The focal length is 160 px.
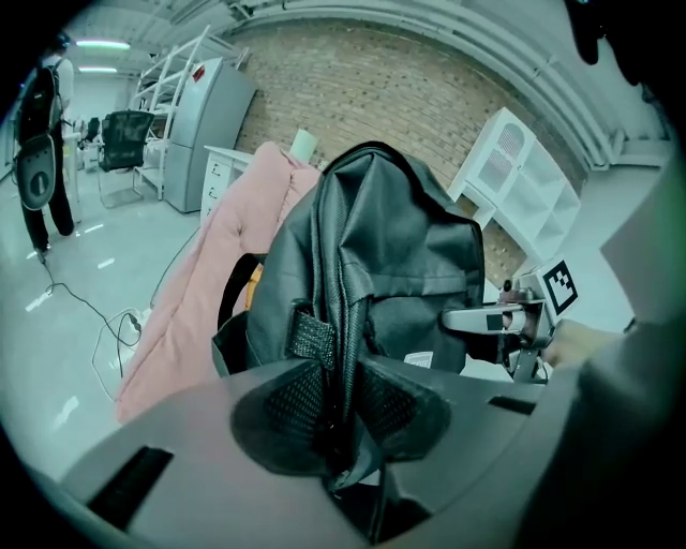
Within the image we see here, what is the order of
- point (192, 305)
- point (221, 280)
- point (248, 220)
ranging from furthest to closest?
point (248, 220) → point (221, 280) → point (192, 305)

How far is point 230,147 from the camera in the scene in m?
1.252

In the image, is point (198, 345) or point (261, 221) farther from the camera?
point (261, 221)

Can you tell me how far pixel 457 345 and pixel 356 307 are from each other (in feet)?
0.538

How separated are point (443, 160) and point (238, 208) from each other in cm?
142.1

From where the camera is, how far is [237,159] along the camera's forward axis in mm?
842

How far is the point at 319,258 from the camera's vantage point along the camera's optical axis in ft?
0.344

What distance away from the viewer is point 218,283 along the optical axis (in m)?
0.274

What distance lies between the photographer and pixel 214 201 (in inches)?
40.88

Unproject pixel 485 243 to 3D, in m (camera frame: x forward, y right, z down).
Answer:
(1.103, 1.223, -0.272)

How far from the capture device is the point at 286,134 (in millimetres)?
1186

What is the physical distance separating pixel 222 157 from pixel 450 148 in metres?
1.712

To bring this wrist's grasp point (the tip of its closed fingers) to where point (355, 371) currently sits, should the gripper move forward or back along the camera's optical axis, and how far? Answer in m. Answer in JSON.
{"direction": "back", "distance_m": 0.021}

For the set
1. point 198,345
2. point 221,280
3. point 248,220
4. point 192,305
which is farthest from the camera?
point 248,220

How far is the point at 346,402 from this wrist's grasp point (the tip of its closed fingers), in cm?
3.6

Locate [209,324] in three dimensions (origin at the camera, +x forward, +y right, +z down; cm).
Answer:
(22.4, -22.5, 8.3)

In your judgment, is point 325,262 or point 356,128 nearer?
point 325,262

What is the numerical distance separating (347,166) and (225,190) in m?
1.354

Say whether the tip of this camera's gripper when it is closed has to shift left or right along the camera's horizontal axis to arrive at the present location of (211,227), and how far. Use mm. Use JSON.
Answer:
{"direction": "left", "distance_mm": 294}

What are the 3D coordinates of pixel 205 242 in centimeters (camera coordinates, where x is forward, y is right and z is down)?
(27.5, -28.5, -6.9)

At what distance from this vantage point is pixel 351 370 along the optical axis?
0.291ft

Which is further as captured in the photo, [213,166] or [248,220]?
[213,166]

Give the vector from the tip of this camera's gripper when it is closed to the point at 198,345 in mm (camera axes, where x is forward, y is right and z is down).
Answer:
(78, -227, 54)

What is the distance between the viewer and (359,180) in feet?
0.374

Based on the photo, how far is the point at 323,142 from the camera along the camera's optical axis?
1152 millimetres

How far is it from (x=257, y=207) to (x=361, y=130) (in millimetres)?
1256
